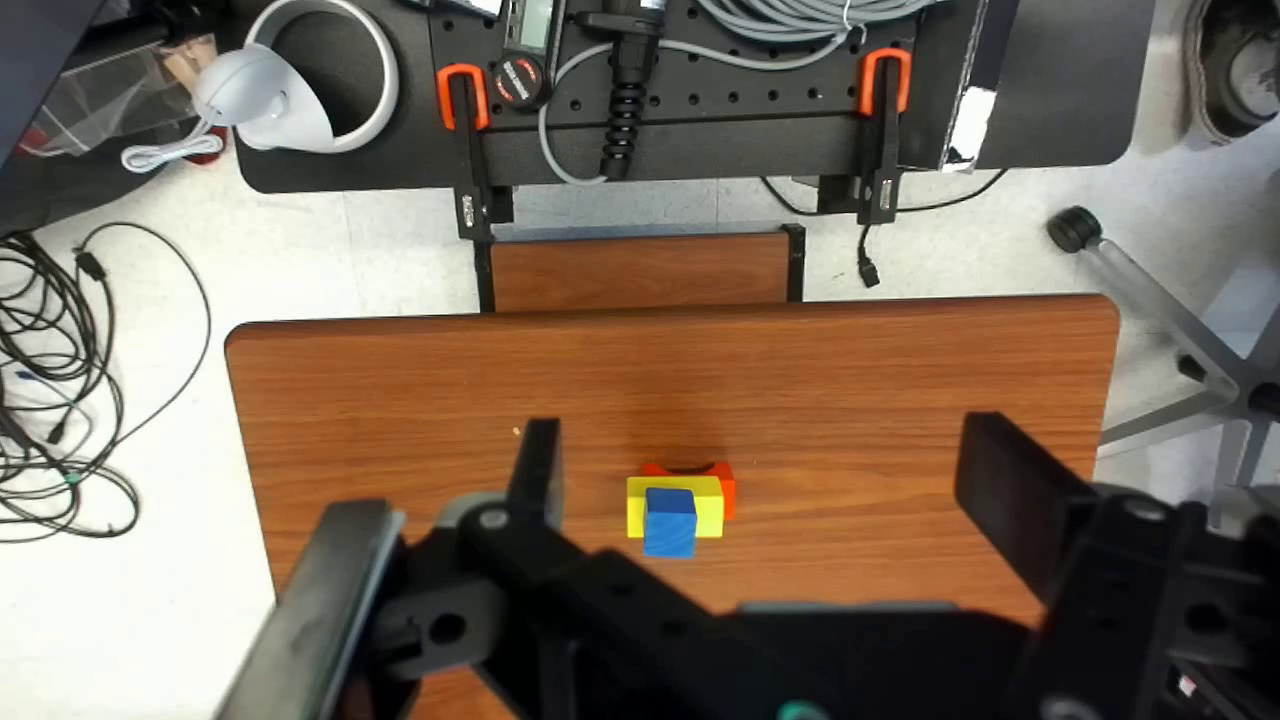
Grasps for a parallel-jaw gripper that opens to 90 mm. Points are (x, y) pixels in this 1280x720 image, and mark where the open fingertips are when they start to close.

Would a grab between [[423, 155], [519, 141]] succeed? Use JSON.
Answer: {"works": true}

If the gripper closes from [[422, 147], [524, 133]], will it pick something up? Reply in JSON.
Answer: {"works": true}

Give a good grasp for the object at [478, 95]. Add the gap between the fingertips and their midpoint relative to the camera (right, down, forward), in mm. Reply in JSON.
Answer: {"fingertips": [[440, 156], [498, 154]], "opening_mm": 38, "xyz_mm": [-111, -134, 474]}

